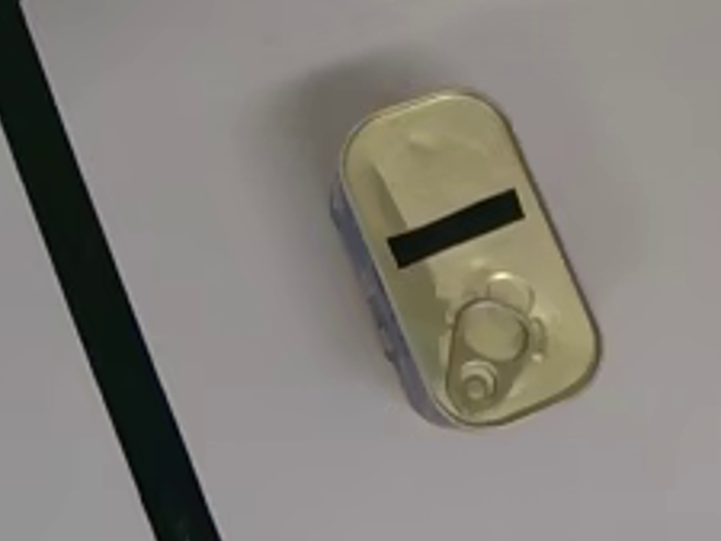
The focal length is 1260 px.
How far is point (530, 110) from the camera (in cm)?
44.6
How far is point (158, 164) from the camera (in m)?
0.415
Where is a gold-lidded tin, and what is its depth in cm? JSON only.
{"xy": [443, 219], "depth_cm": 38.0}
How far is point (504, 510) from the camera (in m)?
0.405
